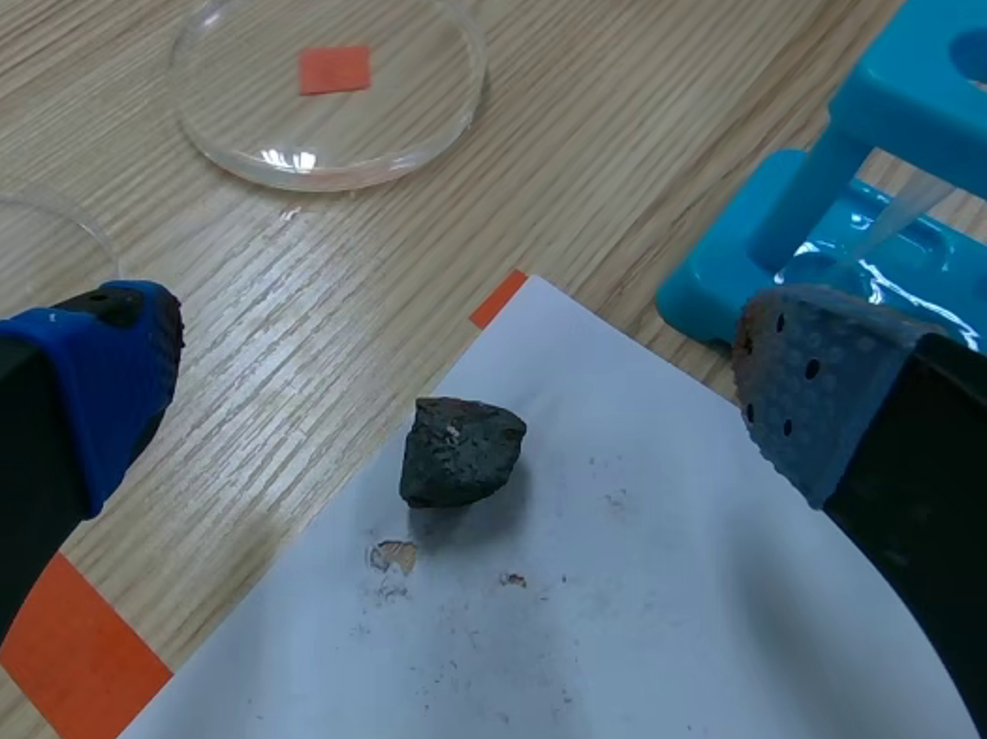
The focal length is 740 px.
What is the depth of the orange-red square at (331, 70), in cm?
22.5
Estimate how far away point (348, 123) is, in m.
0.208
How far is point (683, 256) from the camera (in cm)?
18.4
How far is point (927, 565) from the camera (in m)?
0.082
